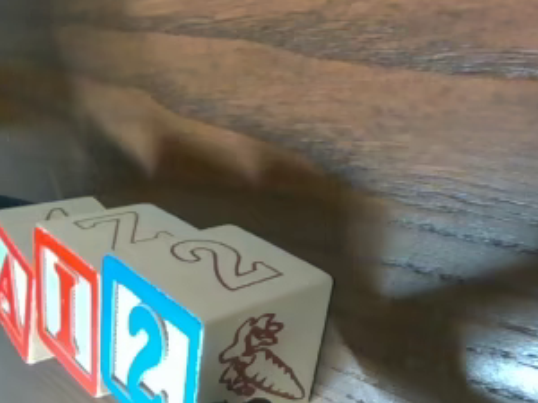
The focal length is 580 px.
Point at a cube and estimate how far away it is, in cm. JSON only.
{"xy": [214, 303], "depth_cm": 9.2}
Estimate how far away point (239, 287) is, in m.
0.10
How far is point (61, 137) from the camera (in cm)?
17.7
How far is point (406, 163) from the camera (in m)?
0.09
